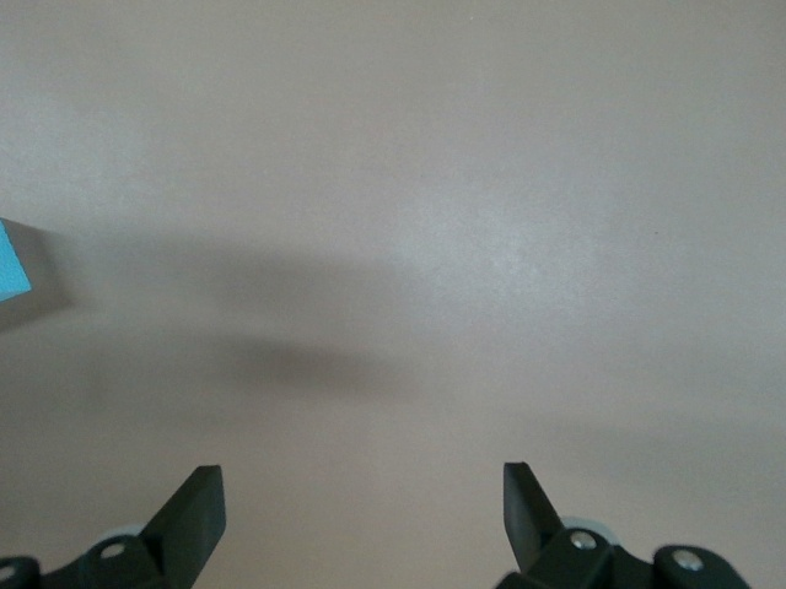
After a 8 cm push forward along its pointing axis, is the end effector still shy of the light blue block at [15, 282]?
yes

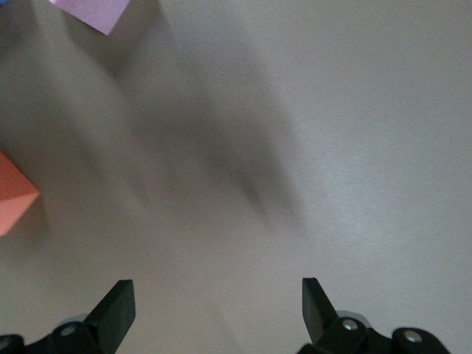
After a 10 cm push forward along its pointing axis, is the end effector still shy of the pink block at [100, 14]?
no

